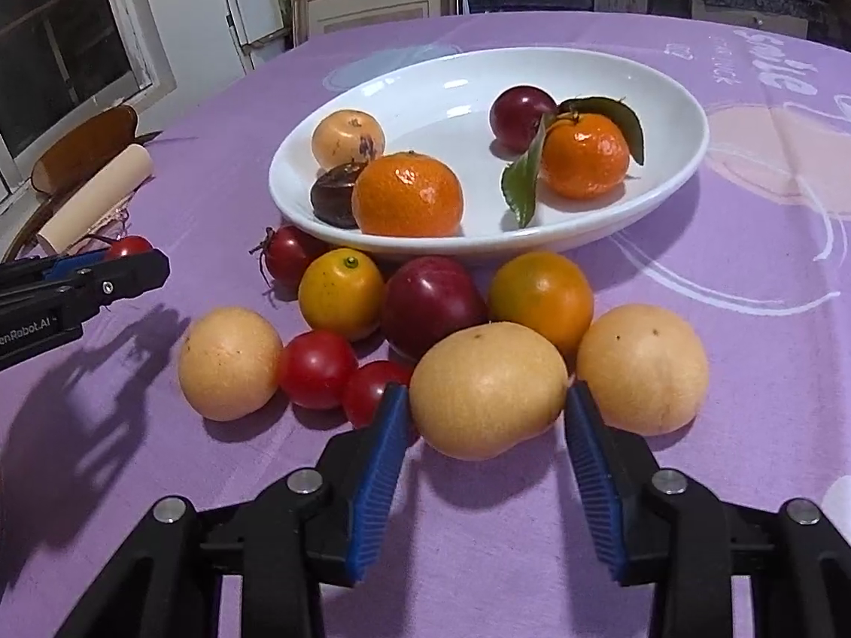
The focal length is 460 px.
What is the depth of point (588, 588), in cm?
10.9
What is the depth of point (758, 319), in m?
0.169
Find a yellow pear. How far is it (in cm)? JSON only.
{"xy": [489, 391], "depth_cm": 11.6}
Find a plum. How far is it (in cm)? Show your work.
Position in the image: (434, 306)
Edges: (382, 328), (472, 278)
Size in pixels = sqrt((472 - 382)^2 + (328 - 278)^2) = 103 px
True size ≈ 3.7 cm
Depth = focal length * true size / size in pixels = 460 * 3.7 / 103 = 16.5 cm
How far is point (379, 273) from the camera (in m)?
0.178
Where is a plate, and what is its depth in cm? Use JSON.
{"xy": [673, 124], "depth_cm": 24.6}
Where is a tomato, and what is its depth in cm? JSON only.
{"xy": [128, 246], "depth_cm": 16.3}
